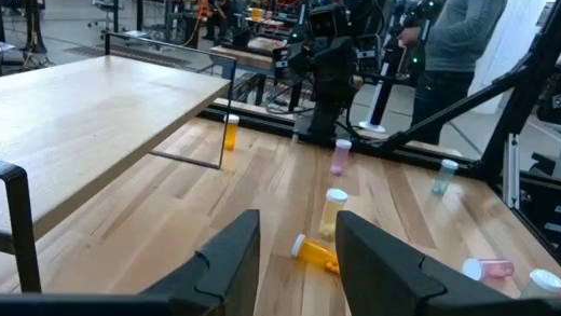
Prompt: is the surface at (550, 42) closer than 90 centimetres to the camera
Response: Yes

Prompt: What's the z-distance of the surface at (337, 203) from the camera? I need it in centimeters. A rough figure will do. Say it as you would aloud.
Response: Forty-three centimetres

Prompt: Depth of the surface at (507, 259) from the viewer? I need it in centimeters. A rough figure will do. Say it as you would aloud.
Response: Forty-nine centimetres

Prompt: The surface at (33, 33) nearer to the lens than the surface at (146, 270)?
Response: No

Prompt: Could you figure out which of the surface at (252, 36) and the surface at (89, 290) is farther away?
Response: The surface at (252, 36)

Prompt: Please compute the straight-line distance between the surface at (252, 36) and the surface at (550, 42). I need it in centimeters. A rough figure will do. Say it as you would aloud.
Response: One hundred seventy-eight centimetres

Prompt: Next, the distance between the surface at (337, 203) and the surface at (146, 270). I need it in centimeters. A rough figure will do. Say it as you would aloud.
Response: Twenty-three centimetres

